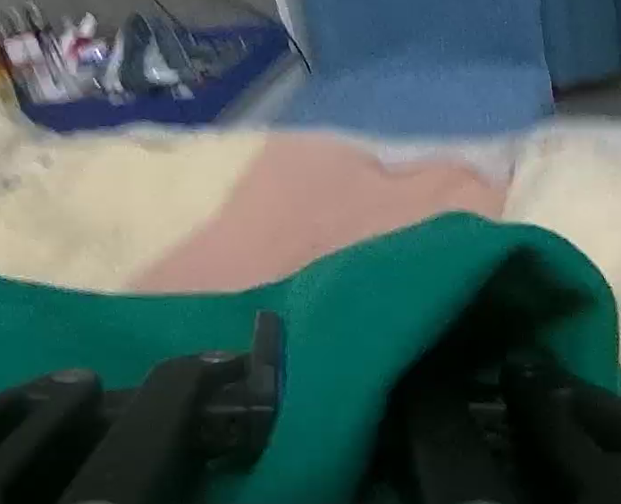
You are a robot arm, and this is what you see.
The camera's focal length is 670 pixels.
Query: Work out how far the point at (281, 167) is from the point at (280, 150). Measure in mm.
Result: 23
Query: Please report the distance between the lens and the point at (305, 179). Measure in mm.
Result: 428
Query: Which is the closer of the two, the point at (277, 81) or the point at (280, 150)?
Result: point at (280, 150)
Query: How far back from the lens is the point at (245, 104) (mm)?
Result: 961
